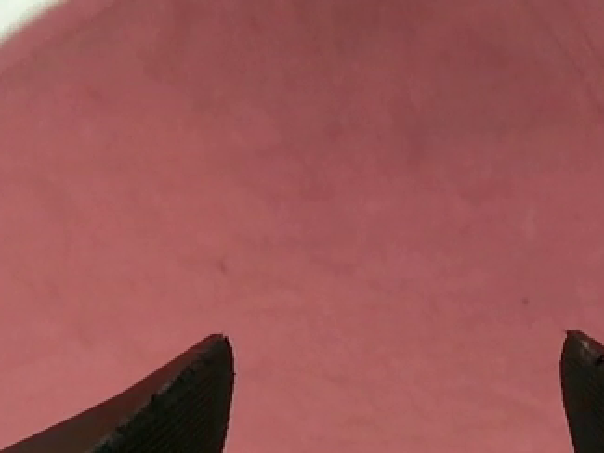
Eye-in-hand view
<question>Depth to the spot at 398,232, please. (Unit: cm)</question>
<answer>That's 21.4 centimetres.</answer>
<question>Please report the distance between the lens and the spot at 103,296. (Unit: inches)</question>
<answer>Somewhere near 9.7 inches.</answer>
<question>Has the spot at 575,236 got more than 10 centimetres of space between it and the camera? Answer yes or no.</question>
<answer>Yes.</answer>
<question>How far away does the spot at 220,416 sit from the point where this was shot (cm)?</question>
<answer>Looks like 14.0 centimetres.</answer>
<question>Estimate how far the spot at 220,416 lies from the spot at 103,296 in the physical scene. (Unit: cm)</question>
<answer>Roughly 11.7 centimetres in a straight line.</answer>
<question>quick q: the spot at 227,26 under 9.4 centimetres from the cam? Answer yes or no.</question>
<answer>No.</answer>
